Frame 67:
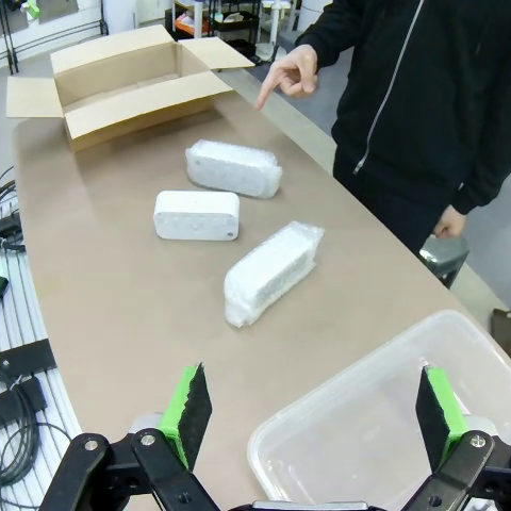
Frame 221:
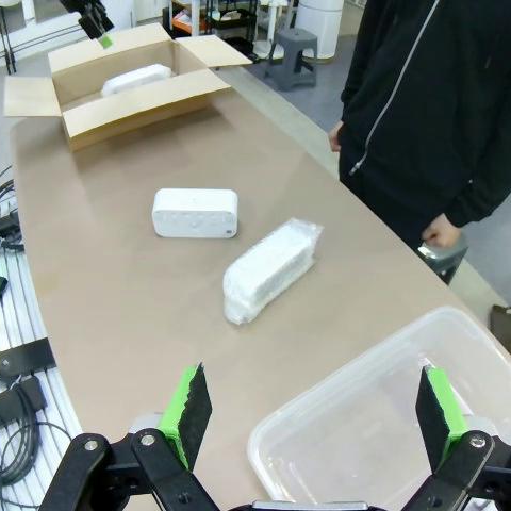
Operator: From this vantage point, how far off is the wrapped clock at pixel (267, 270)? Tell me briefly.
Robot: Roughly 20.2 inches.
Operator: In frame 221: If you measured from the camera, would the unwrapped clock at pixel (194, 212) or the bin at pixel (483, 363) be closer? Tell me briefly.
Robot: Going with the bin.
